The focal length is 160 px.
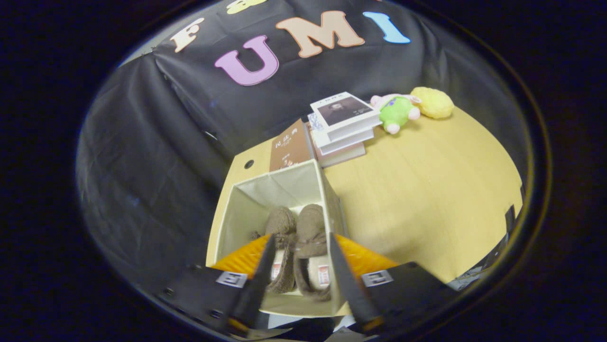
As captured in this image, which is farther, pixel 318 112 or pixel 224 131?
pixel 224 131

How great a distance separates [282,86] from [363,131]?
0.53 meters

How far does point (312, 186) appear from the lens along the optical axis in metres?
0.31

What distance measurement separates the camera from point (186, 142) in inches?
24.13

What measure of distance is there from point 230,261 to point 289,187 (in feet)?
0.78

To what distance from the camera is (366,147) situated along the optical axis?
1.489 feet

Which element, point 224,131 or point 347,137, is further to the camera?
point 224,131

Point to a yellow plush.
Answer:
(432, 102)

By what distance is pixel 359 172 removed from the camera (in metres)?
0.41

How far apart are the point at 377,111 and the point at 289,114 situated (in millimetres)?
527

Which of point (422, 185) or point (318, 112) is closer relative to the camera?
point (422, 185)

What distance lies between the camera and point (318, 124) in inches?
20.00

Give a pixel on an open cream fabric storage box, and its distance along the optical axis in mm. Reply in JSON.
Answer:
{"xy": [246, 209], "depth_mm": 313}

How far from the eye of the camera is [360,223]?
32.6cm

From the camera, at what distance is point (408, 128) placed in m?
0.43

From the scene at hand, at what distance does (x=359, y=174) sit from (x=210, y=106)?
33.66 inches

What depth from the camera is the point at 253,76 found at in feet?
1.95

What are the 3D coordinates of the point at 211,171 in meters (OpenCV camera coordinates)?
(-0.523, -0.036, 0.742)

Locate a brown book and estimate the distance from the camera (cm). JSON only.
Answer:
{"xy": [290, 149], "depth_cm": 49.2}

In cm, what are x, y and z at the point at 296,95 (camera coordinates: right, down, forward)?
(-5.6, -47.8, 69.3)

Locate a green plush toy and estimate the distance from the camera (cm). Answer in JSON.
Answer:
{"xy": [397, 114], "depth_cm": 38.0}
